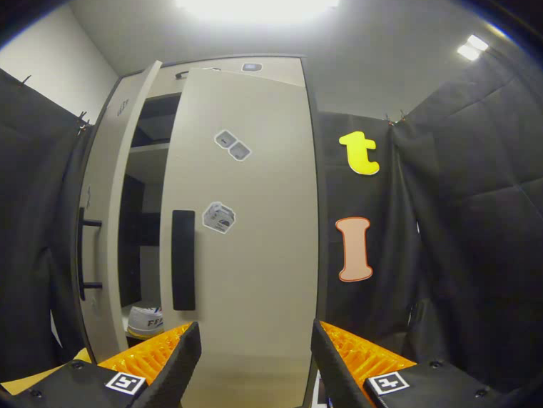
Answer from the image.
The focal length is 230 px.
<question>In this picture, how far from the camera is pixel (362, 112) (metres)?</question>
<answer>1.147 metres</answer>
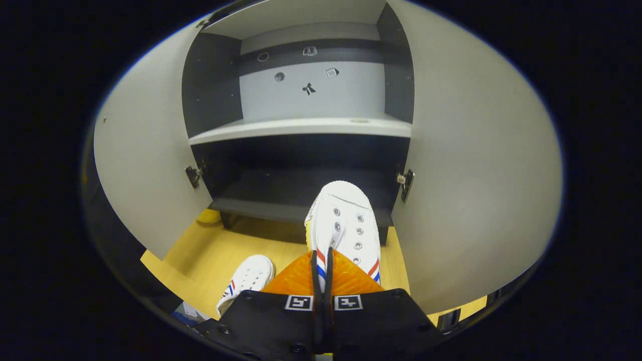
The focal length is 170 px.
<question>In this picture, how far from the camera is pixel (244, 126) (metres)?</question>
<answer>0.294 metres</answer>
